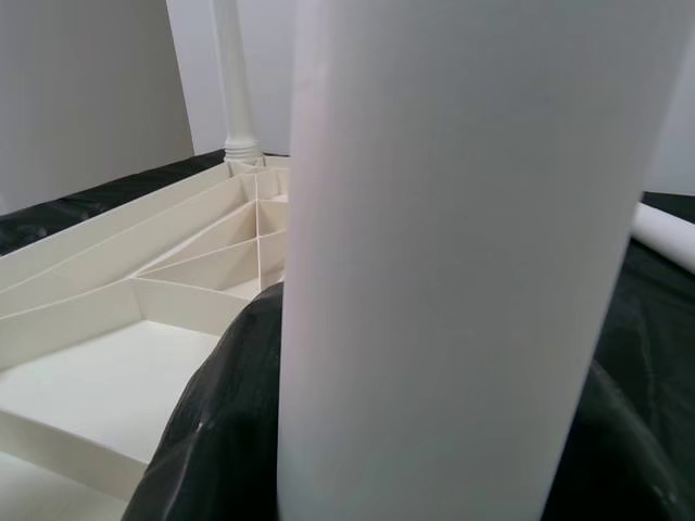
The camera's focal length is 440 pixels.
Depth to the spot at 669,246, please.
35.2 centimeters
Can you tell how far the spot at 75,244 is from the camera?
35.3 centimeters
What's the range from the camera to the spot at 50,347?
26.2 centimeters
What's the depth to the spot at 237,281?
32.4 centimeters
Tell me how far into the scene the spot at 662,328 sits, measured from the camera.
27.0 centimeters
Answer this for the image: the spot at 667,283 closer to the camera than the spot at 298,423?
No
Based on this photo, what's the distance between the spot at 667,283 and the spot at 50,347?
42.1 centimeters
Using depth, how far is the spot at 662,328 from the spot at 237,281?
28.2 centimeters
